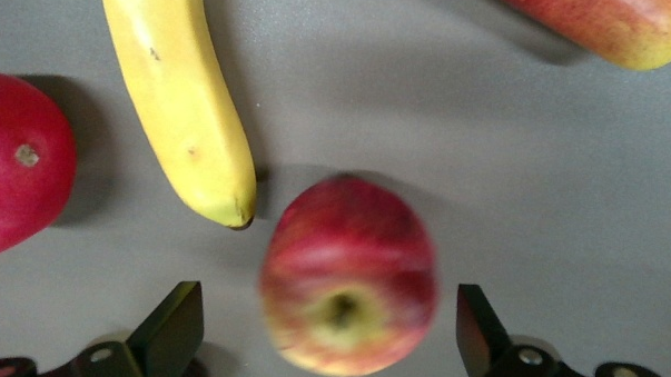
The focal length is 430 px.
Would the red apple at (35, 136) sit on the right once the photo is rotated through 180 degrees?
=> yes
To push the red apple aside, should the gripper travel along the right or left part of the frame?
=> left
